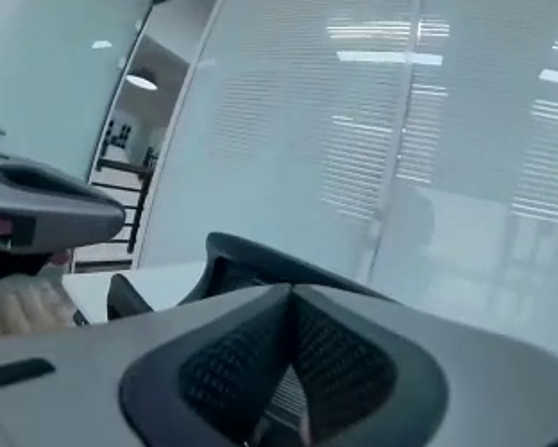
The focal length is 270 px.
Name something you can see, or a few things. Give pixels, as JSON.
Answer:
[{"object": "backrest", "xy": [258, 258]}]

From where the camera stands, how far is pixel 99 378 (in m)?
0.053

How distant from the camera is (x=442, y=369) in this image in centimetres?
6.1

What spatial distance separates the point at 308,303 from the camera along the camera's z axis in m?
0.101

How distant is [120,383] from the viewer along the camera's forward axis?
54 mm
